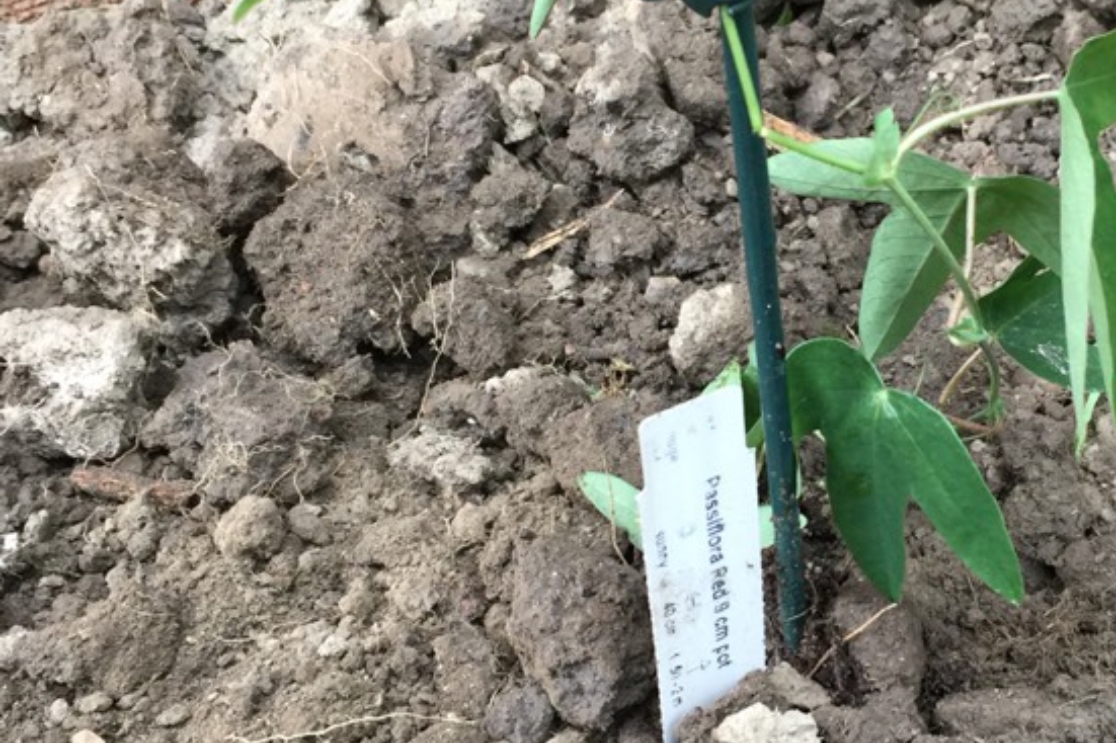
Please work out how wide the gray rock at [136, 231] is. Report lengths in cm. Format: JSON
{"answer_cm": 5}

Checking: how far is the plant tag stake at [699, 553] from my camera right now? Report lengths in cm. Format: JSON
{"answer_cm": 54}

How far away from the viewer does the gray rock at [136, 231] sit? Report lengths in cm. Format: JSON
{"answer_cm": 66}

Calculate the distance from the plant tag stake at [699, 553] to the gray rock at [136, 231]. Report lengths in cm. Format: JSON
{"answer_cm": 23}

